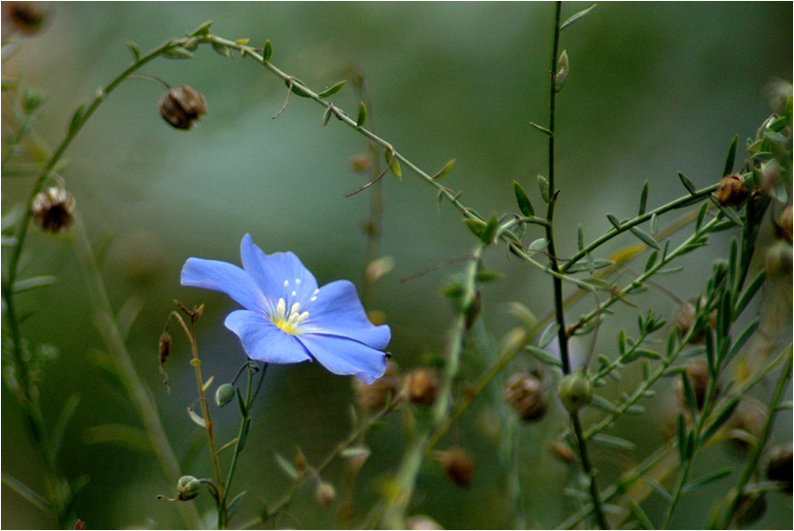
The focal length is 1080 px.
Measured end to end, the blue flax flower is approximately 2.9 centimeters.
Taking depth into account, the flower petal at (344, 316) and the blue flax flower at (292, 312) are 0.7 centimeters apart.
